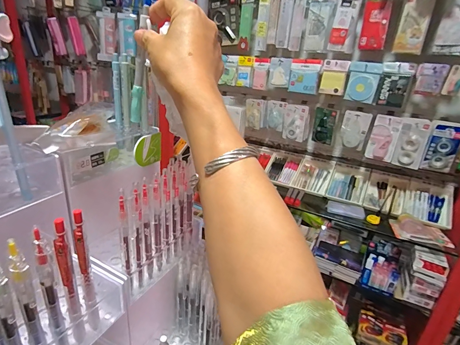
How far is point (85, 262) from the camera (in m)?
0.256
